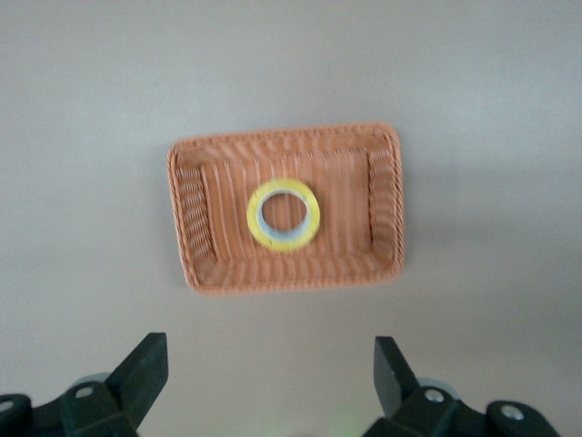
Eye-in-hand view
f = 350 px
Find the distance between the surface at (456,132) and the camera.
57.5 centimetres

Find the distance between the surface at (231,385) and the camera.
66.7 centimetres

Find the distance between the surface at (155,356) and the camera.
13.9 centimetres

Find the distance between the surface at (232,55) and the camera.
55.0 centimetres

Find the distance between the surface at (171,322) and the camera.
64.1 centimetres

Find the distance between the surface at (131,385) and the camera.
11.9 centimetres

